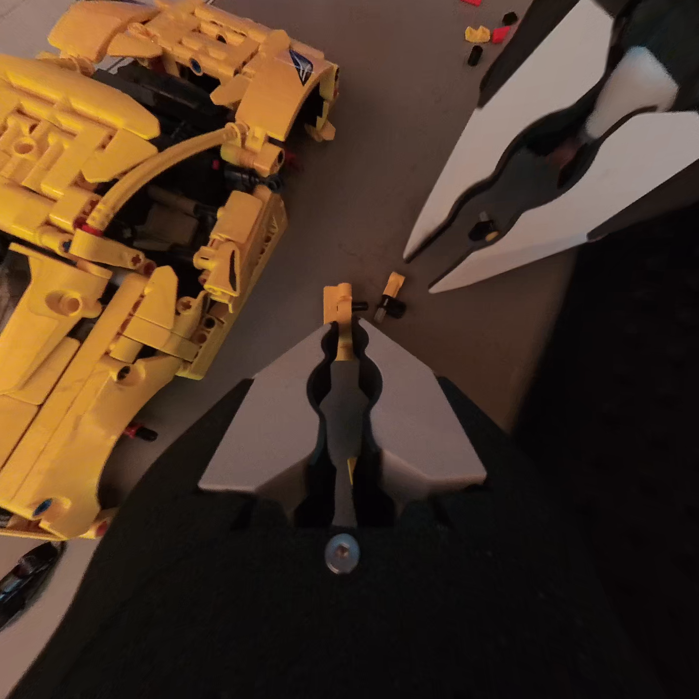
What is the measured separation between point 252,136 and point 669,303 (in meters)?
0.22

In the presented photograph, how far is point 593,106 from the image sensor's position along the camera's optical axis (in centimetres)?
11.8

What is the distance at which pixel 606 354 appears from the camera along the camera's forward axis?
0.480ft

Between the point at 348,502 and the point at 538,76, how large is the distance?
7.52 inches

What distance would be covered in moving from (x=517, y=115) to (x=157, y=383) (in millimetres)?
174

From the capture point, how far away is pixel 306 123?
17.9 centimetres

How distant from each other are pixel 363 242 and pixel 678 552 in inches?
8.17

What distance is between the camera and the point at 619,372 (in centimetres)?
14.4

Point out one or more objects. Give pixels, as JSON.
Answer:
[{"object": "big yellow lego car", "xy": [132, 227]}]

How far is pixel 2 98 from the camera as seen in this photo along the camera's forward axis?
9.9 centimetres

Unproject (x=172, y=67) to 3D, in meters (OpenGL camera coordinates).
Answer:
(-0.089, 0.141, -0.147)

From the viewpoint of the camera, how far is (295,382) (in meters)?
0.09

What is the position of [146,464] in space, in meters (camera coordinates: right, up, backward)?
(-0.098, -0.055, -0.141)

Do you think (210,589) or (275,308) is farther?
(275,308)

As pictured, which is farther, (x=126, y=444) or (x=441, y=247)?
(x=441, y=247)

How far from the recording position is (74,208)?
9.4 cm

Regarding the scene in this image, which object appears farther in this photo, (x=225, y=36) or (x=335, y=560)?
(x=225, y=36)

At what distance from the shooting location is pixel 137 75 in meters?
0.14
